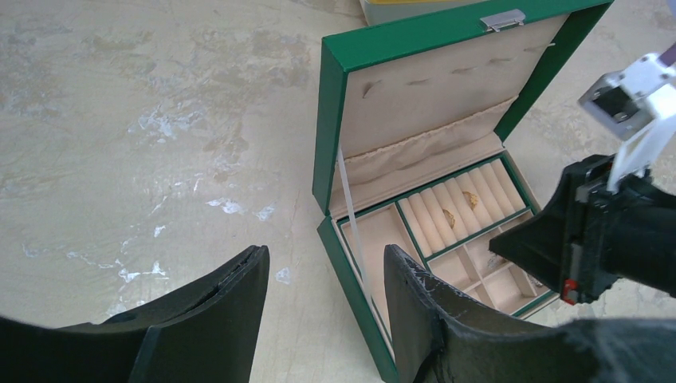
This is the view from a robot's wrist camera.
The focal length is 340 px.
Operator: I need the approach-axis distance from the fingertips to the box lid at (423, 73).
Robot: 5.7in.
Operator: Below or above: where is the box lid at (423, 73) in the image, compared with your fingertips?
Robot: Above.
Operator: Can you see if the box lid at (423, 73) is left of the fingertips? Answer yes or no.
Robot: No.
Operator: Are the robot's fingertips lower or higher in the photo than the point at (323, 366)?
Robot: Higher.
